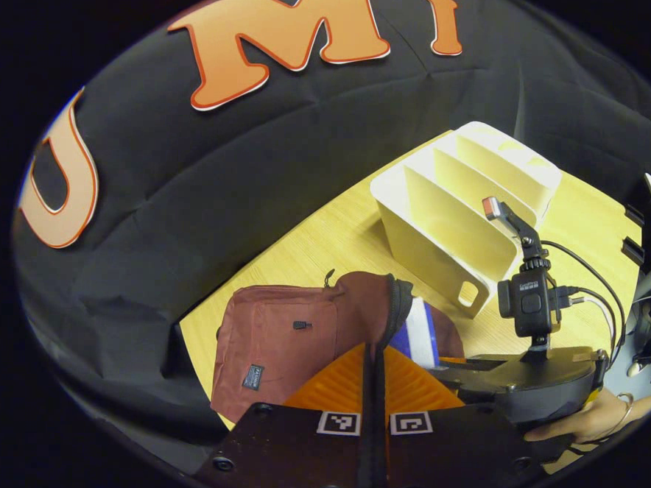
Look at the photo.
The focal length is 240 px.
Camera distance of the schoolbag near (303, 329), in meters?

0.350 m

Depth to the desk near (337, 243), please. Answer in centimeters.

54.0 cm

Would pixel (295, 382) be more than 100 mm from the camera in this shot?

yes

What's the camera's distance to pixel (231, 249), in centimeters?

50.2 cm

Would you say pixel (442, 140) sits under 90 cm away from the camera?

yes

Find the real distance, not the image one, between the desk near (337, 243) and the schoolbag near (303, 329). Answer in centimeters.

25.3 cm

